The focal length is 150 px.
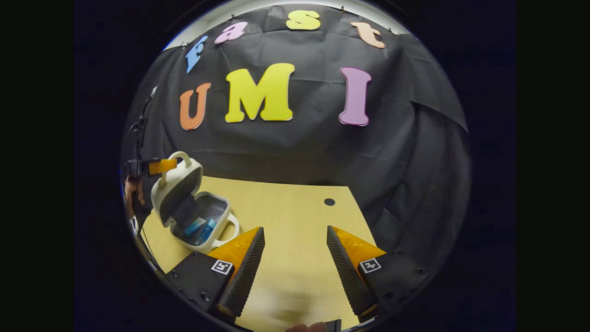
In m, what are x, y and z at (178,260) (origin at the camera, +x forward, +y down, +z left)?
(0.341, 0.326, 0.403)

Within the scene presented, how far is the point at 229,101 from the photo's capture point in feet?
2.188

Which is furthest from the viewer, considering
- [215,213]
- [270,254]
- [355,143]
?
[355,143]

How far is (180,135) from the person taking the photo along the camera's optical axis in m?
0.816

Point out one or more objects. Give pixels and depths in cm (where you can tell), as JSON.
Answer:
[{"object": "handle", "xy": [182, 155]}, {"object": "wooden table", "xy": [295, 207], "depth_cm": 66.3}, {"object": "small white suitcase", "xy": [177, 186]}]

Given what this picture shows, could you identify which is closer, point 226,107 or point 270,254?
point 270,254

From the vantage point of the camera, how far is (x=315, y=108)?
0.607m

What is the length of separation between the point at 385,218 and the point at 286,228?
0.881m

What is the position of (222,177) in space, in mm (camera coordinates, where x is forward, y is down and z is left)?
(906, -18, 443)

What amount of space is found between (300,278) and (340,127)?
2.308 feet

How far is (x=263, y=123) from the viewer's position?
69.3 centimetres

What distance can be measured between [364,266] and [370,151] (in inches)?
31.29

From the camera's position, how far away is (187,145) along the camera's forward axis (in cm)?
84.0

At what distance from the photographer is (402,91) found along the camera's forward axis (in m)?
0.551

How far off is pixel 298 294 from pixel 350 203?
0.531 m

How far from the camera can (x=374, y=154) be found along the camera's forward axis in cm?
73.3

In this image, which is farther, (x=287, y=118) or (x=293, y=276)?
(x=287, y=118)

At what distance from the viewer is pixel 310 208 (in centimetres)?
65.8
